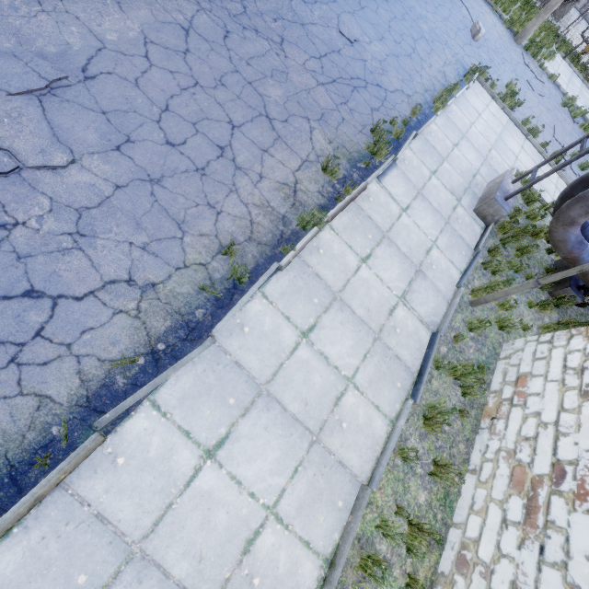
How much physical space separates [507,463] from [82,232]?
22.6 feet

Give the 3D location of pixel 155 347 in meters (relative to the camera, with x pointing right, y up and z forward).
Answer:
(-1.70, -0.64, 3.58)

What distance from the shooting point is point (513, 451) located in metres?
4.62

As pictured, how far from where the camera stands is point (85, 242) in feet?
11.9

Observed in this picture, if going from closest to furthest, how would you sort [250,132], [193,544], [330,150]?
[193,544]
[250,132]
[330,150]

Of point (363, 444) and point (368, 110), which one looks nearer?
point (363, 444)

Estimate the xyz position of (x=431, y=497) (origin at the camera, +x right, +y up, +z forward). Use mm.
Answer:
(2094, -3109, 4512)

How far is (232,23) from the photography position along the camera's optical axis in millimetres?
6219

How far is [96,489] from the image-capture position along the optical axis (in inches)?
116

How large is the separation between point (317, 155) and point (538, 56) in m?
20.2

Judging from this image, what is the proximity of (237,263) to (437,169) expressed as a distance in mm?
6428

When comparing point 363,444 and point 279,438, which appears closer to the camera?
point 279,438

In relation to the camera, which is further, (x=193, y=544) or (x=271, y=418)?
(x=271, y=418)

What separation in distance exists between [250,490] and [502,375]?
5.30 m

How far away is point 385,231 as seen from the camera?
6102 millimetres

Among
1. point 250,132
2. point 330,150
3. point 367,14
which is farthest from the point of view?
point 367,14

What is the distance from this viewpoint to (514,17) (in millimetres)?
17094

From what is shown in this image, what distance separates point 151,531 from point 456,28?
60.3ft

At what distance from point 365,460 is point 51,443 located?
380 cm

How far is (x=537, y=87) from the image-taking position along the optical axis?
47.4 feet

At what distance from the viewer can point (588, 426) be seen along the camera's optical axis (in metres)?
4.12

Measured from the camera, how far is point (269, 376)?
406cm

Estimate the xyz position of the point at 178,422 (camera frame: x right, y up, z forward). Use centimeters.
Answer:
(-135, -149, 343)
